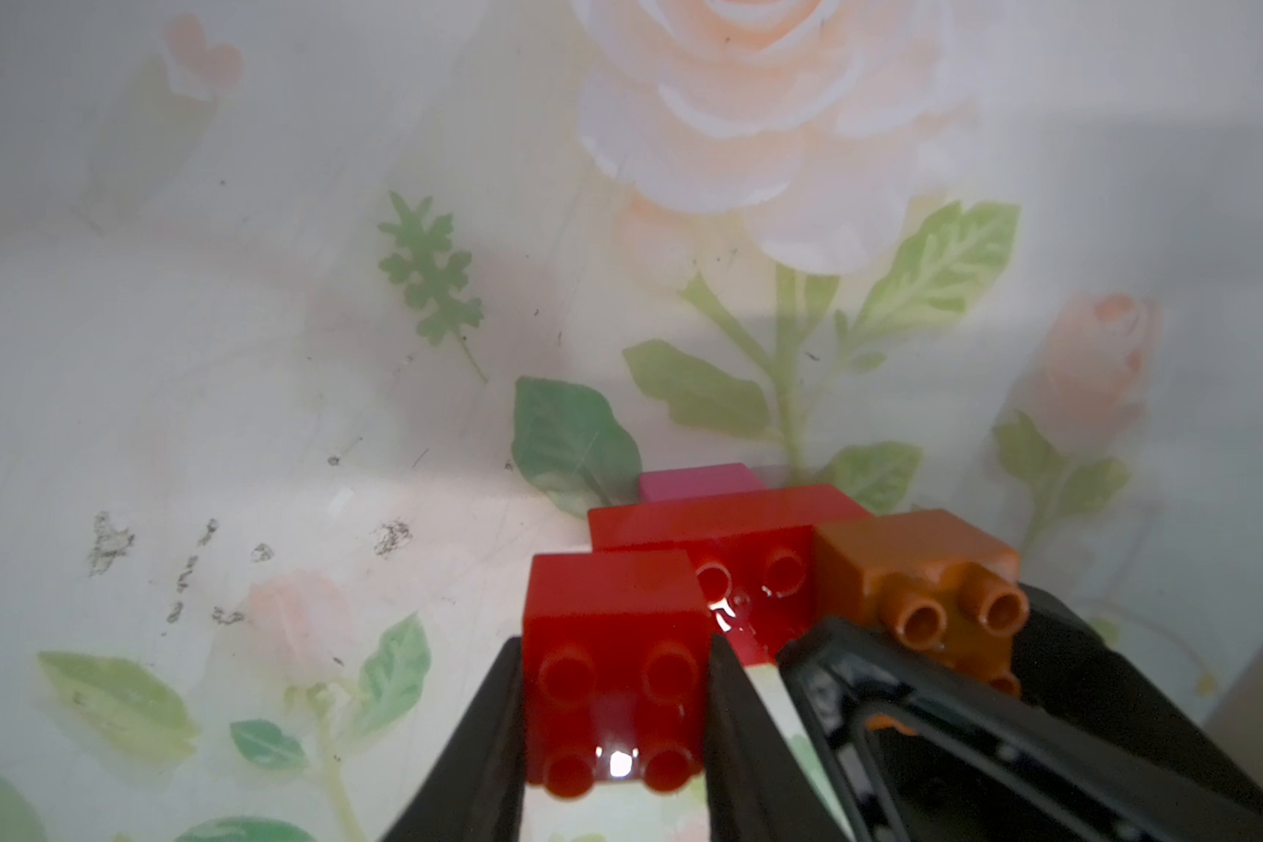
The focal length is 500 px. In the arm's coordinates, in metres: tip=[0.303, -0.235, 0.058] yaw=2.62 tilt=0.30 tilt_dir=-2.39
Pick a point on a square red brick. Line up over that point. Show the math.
Square red brick: at (612, 646)
Where the gripper would land: (620, 666)
Gap right in the image: about -0.002 m
Gap up in the image: about 0.014 m
Image right, in the arm's axes = (cos(yaw), sin(yaw)) = (cos(2.62), sin(2.62)) = (-0.867, 0.498)
Image up, in the arm's axes = (-sin(yaw), cos(yaw)) = (-0.498, -0.867)
Move = gap right * image right + gap up * image up = -0.002 * (-0.867, 0.498) + 0.014 * (-0.498, -0.867) = (-0.005, -0.013) m
Target = tip + move = (0.303, -0.235) + (-0.005, -0.013) = (0.298, -0.248) m
Length of the move = sqrt((-0.005)^2 + (-0.013)^2) = 0.014 m
Already lined up (within 0.02 m)? 0.014 < 0.02, so yes
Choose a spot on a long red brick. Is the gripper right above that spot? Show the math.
Long red brick: at (725, 529)
Where the gripper would land: (620, 666)
Gap right in the image: about 0.026 m
Gap up in the image: about 0.016 m
Image right, in the arm's axes = (cos(yaw), sin(yaw)) = (cos(2.62), sin(2.62)) = (-0.867, 0.498)
Image up, in the arm's axes = (-sin(yaw), cos(yaw)) = (-0.498, -0.867)
Move = gap right * image right + gap up * image up = 0.026 * (-0.867, 0.498) + 0.016 * (-0.498, -0.867) = (-0.031, -0.001) m
Target = tip + move = (0.303, -0.235) + (-0.031, -0.001) = (0.272, -0.236) m
Length of the move = sqrt((-0.031)^2 + (-0.001)^2) = 0.031 m
Lined up (within 0.02 m)? 0.031 >= 0.02, so no
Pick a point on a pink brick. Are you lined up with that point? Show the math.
Pink brick: at (699, 481)
Where the gripper would land: (620, 666)
Gap right in the image: about 0.026 m
Gap up in the image: about 0.016 m
Image right, in the arm's axes = (cos(yaw), sin(yaw)) = (cos(2.62), sin(2.62)) = (-0.867, 0.498)
Image up, in the arm's axes = (-sin(yaw), cos(yaw)) = (-0.498, -0.867)
Move = gap right * image right + gap up * image up = 0.026 * (-0.867, 0.498) + 0.016 * (-0.498, -0.867) = (-0.031, -0.001) m
Target = tip + move = (0.303, -0.235) + (-0.031, -0.001) = (0.272, -0.236) m
Length of the move = sqrt((-0.031)^2 + (-0.001)^2) = 0.031 m
Lined up (within 0.02 m)? 0.031 >= 0.02, so no
